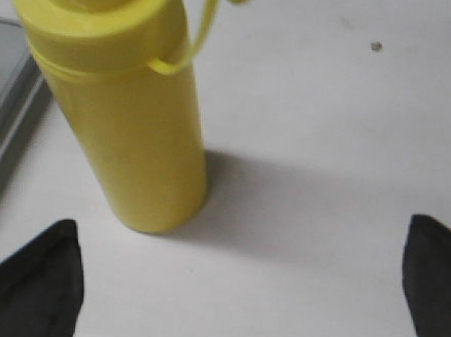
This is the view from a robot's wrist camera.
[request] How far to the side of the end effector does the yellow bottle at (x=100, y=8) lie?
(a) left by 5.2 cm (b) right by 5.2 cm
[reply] a
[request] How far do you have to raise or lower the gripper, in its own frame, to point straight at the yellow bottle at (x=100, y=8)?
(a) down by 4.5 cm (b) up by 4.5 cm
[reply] b
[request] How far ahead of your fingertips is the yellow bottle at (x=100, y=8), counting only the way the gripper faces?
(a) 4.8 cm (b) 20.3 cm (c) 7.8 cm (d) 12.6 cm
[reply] c
